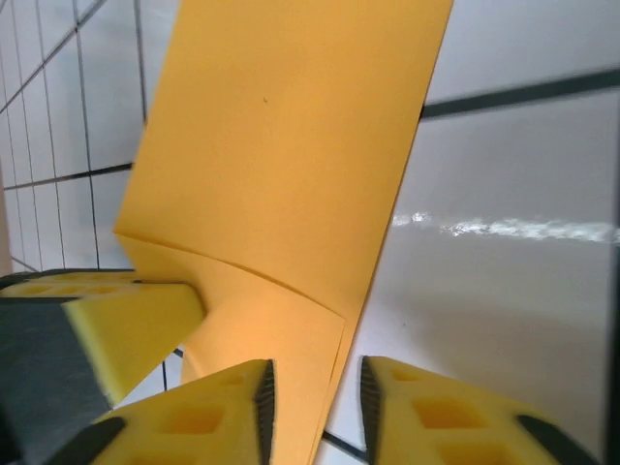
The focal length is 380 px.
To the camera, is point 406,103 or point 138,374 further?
point 138,374

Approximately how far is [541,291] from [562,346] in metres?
0.012

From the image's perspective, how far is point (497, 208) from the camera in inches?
3.27

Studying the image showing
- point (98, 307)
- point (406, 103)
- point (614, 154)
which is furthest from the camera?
point (98, 307)

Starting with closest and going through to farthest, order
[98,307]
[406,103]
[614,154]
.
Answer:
[614,154] < [406,103] < [98,307]

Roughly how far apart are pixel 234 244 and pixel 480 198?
0.085 metres

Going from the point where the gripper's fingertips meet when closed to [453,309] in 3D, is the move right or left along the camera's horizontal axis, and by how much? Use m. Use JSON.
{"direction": "right", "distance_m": 0.033}

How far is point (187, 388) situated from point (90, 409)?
64 mm

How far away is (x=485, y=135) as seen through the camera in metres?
0.083

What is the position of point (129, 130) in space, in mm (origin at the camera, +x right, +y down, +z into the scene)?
(-103, -61, 217)

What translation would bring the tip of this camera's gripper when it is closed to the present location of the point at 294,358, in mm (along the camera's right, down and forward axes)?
(-7, 7, 37)

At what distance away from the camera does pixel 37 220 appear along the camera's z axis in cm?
41.9

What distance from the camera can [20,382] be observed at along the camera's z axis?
0.373ft

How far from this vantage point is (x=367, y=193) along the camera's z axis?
4.18 inches

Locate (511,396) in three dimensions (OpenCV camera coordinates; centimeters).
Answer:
(4.5, 3.6, 8.5)

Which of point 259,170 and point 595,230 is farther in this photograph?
point 259,170

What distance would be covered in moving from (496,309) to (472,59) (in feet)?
0.182

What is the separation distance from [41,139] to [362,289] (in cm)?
39.1

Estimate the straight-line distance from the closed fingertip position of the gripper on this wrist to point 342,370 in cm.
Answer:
2.9

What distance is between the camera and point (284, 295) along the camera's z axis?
0.129 metres

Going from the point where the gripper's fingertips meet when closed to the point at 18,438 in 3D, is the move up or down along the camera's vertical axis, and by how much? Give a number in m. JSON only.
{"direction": "down", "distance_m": 0.027}

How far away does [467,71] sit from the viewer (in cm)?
8.4

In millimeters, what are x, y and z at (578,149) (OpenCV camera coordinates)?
(51, -16, 72)

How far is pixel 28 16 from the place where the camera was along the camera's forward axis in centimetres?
35.1

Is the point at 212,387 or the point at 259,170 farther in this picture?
the point at 259,170

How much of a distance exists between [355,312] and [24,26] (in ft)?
1.445

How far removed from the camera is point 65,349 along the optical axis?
0.114m
